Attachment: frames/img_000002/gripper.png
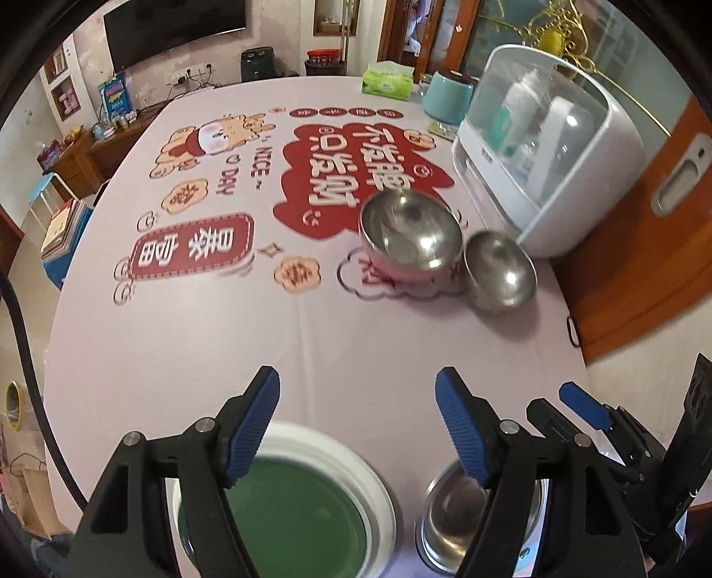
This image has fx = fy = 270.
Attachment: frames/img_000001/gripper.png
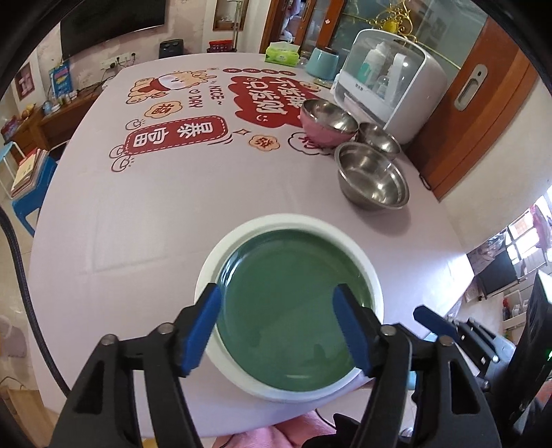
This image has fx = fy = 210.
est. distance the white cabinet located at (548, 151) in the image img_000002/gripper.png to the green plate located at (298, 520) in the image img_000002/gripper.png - 18.6 inches
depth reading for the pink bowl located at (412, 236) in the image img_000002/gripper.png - 12.7 inches
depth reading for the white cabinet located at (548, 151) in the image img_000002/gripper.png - 8.9 inches
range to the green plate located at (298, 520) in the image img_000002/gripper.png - 7.5 inches
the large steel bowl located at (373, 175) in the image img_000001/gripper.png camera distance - 14.4 inches
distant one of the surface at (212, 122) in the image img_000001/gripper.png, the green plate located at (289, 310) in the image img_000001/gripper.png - the surface at (212, 122) in the image img_000001/gripper.png
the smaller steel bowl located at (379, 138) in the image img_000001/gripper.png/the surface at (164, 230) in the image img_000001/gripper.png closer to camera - the surface at (164, 230) in the image img_000001/gripper.png
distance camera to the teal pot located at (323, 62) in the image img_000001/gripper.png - 23.2 inches
